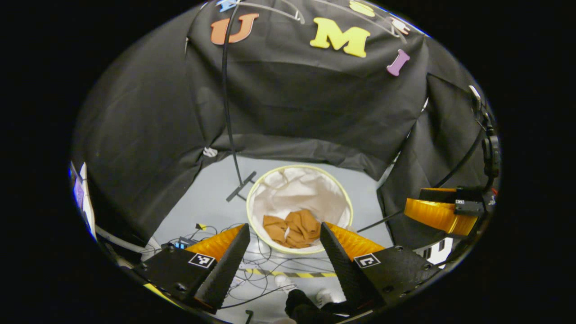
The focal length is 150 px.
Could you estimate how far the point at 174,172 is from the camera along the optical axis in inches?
28.46

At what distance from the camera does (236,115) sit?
0.816 metres

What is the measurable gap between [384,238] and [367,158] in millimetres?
785

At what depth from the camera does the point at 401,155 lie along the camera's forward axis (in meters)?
0.903

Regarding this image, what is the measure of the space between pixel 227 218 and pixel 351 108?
3.457 ft

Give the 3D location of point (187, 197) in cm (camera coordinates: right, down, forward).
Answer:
(-64.0, 23.5, 73.9)

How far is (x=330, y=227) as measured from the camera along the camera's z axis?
0.421 feet

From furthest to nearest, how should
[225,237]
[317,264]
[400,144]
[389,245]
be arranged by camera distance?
[400,144], [389,245], [317,264], [225,237]

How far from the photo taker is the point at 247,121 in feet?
2.821

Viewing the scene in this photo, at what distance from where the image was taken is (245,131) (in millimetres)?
922

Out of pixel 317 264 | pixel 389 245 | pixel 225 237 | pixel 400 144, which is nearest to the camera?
pixel 225 237

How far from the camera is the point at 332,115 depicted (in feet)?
2.761

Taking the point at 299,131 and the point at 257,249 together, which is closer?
the point at 257,249

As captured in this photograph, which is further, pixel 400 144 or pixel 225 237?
pixel 400 144

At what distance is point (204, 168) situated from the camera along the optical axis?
884 millimetres

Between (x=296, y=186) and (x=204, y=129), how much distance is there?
0.710m

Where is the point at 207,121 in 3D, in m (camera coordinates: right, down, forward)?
(-0.500, -0.312, 0.765)

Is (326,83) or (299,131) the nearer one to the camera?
(326,83)

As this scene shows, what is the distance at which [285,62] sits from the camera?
0.559m

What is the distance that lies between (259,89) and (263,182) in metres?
0.588

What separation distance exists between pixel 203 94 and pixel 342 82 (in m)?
0.814

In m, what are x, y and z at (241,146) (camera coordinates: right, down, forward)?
(-0.306, -0.138, 0.926)

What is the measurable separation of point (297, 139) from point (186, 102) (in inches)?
31.22
